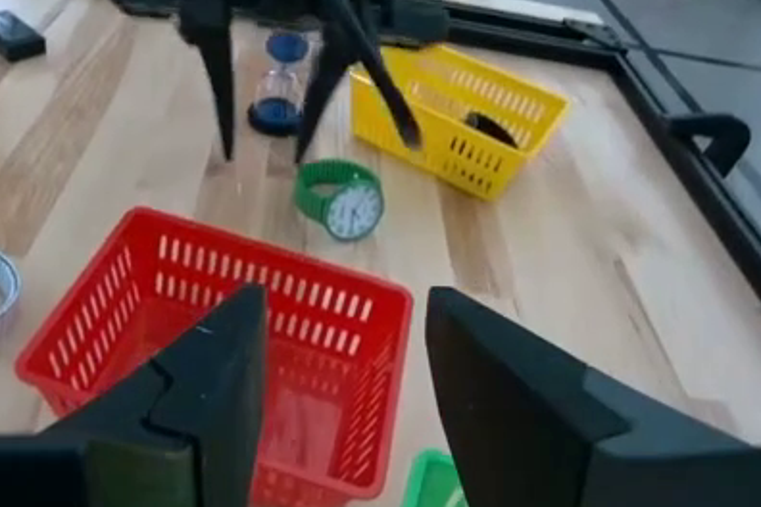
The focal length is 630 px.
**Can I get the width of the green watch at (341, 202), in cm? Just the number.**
5.9

